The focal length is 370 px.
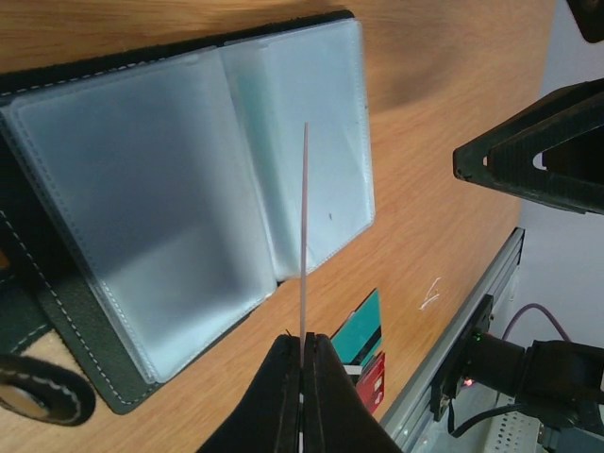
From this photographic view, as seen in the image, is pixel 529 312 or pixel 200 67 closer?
pixel 200 67

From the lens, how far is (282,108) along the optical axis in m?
0.132

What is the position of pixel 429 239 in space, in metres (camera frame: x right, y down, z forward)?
(0.112, 0.013, 0.316)

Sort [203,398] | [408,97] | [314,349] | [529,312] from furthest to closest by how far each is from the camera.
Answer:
[529,312], [408,97], [203,398], [314,349]

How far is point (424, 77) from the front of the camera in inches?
9.58

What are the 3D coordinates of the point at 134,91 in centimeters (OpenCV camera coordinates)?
(-4.4, -3.5, 9.8)

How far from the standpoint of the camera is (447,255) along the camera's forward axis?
36.2 centimetres

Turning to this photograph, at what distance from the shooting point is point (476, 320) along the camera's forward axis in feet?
1.590

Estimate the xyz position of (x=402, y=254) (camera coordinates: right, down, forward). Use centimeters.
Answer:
(7.8, 2.3, 27.7)

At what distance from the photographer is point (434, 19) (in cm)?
23.7

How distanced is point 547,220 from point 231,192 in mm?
694

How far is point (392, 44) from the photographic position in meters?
0.205

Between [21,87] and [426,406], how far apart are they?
1.475 ft

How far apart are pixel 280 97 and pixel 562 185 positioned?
0.119 metres

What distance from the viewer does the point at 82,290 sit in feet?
0.326

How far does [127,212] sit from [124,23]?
0.170 feet

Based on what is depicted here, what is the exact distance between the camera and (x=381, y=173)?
22.7cm

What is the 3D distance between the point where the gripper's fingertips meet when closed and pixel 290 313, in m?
0.092

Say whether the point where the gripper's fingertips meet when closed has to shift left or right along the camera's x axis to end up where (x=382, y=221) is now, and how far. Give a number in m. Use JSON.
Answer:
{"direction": "right", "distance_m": 0.054}

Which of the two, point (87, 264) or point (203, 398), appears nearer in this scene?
point (87, 264)

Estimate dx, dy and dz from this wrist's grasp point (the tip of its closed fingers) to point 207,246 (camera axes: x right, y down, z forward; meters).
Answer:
(-0.032, -0.026, 0.031)

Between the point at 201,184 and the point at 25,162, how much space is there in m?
0.048

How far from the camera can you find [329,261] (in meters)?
0.204

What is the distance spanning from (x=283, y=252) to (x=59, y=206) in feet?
0.275

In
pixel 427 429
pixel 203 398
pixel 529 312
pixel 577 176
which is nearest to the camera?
pixel 203 398

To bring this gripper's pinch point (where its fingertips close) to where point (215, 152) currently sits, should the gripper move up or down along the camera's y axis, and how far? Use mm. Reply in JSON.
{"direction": "up", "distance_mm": 57}

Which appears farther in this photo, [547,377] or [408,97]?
[547,377]
